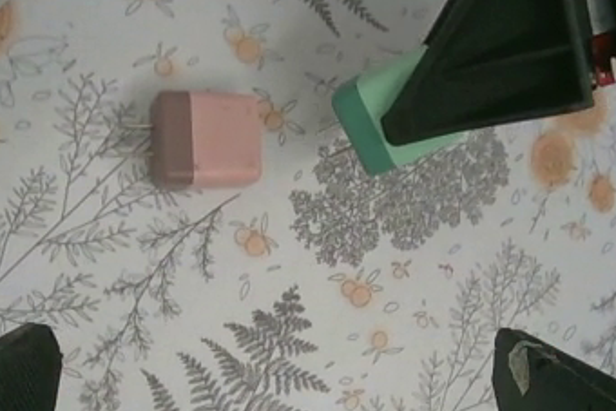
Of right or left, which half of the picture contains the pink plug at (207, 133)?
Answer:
left
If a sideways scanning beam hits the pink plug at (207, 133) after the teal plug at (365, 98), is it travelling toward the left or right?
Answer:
left
